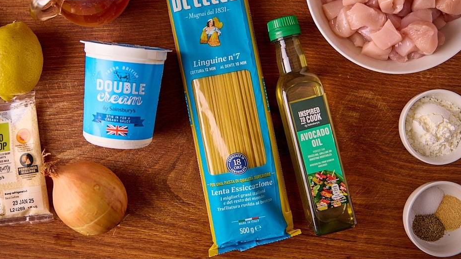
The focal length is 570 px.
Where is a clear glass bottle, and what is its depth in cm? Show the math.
Pixel: (310, 134)
Opposite edges: (280, 17), (334, 230)
Apparent size = sqrt((334 - 280)**2 + (230 - 17)**2) = 220 px
Real size ~ 20.5 cm
Depth = focal length * real size / apparent size = 570 * 20.5 / 220 = 53.1 cm
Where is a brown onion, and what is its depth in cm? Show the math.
Pixel: (87, 196)
Opposite edges: (45, 163), (119, 221)
Apparent size = sqrt((119 - 45)**2 + (221 - 163)**2) = 94 px
Real size ~ 8.8 cm
Depth = focal length * real size / apparent size = 570 * 8.8 / 94 = 53.4 cm
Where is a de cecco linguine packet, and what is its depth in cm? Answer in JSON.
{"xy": [227, 103], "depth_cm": 53.8}
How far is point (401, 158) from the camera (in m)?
0.56
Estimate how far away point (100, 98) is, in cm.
50.1
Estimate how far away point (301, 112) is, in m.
0.52
